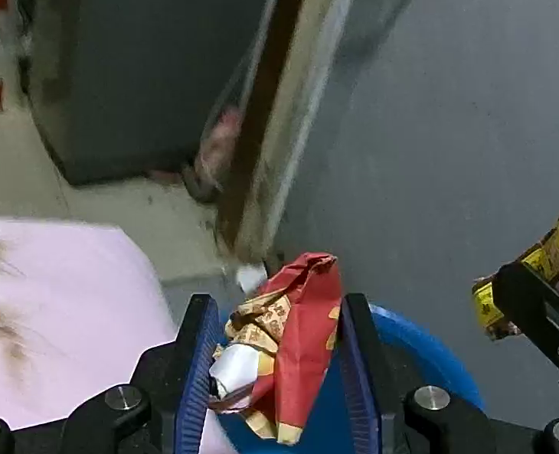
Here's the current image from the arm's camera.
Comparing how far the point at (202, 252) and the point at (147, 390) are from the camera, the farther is the point at (202, 252).
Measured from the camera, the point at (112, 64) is 977 mm away.
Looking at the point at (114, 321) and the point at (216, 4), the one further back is the point at (216, 4).
